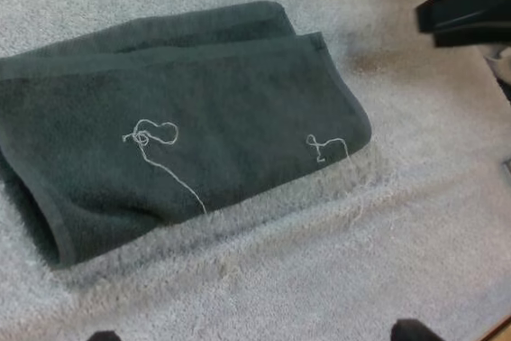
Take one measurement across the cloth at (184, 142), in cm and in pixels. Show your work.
Real span ≈ 13.4 cm
Edge pixels: (138, 19), (210, 210)
Span in the image = √((210 - 138)² + (210 - 19)²) = 204 px
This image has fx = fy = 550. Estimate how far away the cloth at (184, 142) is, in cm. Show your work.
Distance = focal length · real span / span in the image = 550 · 13.4 / 204 = 36.1 cm
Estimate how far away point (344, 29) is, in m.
0.495
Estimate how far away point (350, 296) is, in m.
0.374
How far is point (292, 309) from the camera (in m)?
0.344
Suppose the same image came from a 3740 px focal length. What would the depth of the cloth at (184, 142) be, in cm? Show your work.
Distance = focal length · real span / span in the image = 3740 · 13.4 / 204 = 245.7 cm
